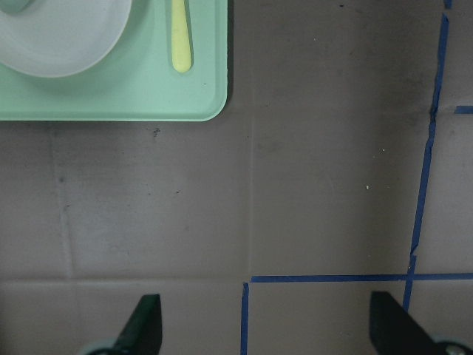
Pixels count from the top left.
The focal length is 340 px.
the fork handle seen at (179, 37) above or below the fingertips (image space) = above
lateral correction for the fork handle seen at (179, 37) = left
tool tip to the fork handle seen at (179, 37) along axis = 26.0cm
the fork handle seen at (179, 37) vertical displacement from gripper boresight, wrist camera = 20.0cm up
